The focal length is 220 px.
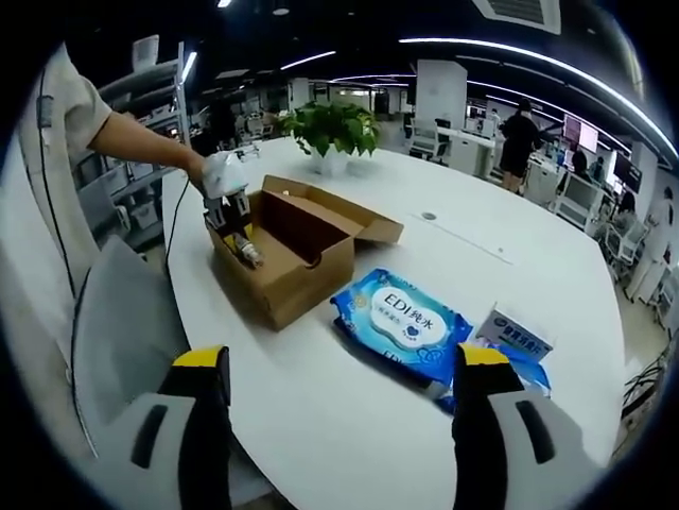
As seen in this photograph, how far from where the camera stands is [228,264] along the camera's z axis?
1.239 ft

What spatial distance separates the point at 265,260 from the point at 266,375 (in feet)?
0.768

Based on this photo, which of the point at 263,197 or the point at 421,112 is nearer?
the point at 263,197

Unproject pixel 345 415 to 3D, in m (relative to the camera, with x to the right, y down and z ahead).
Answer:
(0.005, 0.187, 0.203)

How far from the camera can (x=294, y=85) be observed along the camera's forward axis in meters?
4.995

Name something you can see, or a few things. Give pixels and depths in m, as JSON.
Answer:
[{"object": "counter", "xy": [319, 425], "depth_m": 0.193}, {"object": "blue wipes pack", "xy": [401, 319], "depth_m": 0.269}]

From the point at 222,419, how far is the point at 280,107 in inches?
269.06

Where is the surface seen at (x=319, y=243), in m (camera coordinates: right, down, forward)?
(-0.036, -0.012, 0.393)

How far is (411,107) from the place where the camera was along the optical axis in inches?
186.91

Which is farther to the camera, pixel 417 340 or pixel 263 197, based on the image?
pixel 263 197

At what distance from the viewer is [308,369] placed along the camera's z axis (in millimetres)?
252

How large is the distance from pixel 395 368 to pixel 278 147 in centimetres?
155.9

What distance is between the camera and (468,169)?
261.2 centimetres

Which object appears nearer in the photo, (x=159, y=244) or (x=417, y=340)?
(x=417, y=340)

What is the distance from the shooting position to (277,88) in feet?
16.183

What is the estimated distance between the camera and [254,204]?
490 millimetres

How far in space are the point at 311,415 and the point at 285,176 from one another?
2.682 feet

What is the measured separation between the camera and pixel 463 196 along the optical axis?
2.257 ft
